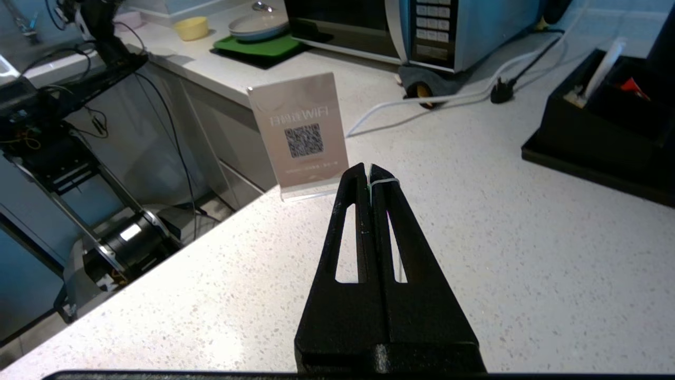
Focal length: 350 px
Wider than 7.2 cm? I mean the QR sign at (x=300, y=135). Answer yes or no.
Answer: No
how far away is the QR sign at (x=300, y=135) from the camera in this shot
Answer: Maybe 409 mm.
